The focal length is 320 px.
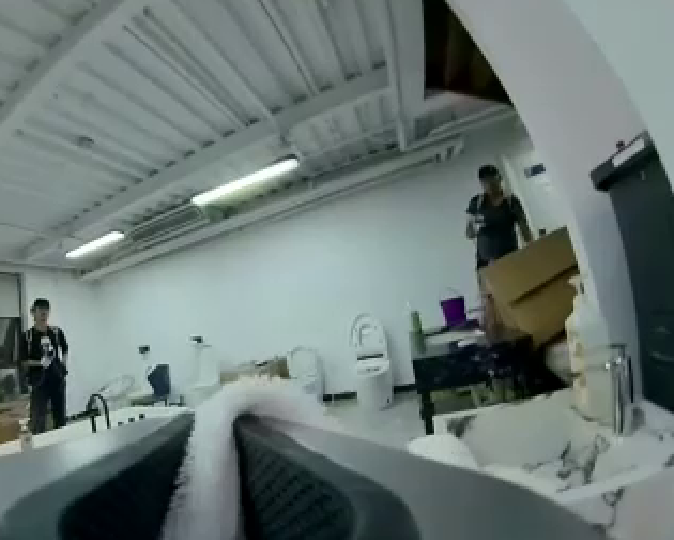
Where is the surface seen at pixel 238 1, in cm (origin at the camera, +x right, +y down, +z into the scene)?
(-44.7, -156.4, 148.3)

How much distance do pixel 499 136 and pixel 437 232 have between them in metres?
1.42

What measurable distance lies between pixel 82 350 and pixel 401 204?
5223 millimetres

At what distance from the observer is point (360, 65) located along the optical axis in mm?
2421

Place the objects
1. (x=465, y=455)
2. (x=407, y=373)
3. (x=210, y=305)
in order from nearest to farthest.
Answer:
(x=465, y=455)
(x=407, y=373)
(x=210, y=305)

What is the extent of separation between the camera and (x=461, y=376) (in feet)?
4.45

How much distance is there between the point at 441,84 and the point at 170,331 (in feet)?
14.94

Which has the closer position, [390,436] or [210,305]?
[390,436]

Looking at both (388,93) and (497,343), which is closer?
(497,343)

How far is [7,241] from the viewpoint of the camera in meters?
2.80

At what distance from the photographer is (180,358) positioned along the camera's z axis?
14.043ft

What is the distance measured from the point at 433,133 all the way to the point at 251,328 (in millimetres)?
3159

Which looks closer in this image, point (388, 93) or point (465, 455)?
point (465, 455)

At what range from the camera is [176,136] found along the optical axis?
8.144ft

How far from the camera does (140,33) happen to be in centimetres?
136.6

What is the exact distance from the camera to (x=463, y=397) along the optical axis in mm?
2214

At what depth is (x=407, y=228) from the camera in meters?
3.95

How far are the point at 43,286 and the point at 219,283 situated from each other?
2952 millimetres

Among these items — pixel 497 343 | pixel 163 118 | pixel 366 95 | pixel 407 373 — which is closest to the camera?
pixel 497 343

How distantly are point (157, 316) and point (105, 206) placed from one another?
2.05 m

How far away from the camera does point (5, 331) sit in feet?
9.77

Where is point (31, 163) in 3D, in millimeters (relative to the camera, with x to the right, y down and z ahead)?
(-2588, -960, 1878)

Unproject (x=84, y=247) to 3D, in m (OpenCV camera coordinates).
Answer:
(-3.195, -0.279, 3.283)
